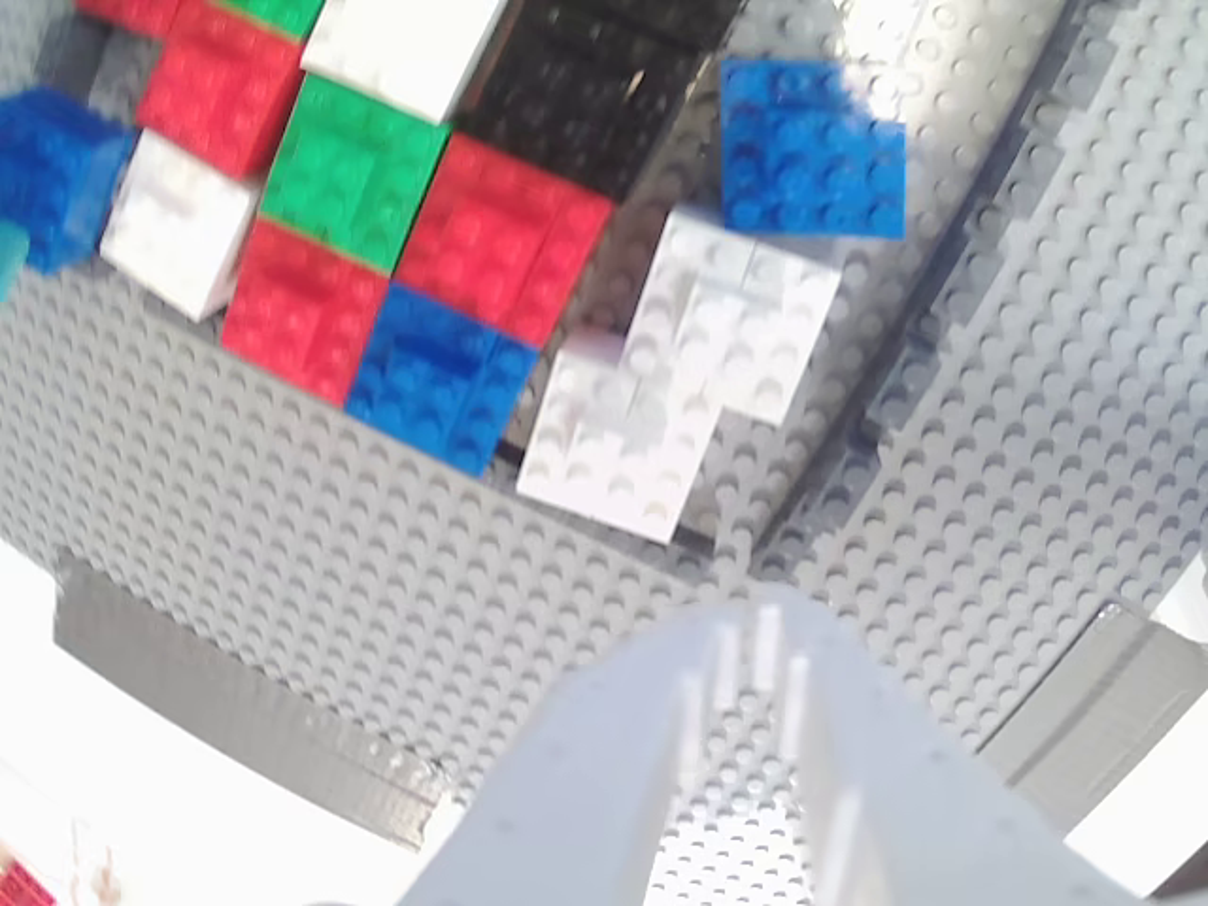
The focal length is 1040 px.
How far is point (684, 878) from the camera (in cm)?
27.5
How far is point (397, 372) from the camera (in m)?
0.186
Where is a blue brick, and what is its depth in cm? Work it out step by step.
Position in the image: (812, 168)
Endpoints: (723, 149), (905, 149)
Span in the image = 905 - 723 = 182 px
Actual span ≈ 3.1 cm
Distance = focal length · actual span / span in the image = 1040 · 3.1 / 182 = 17.7 cm
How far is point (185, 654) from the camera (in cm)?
26.3
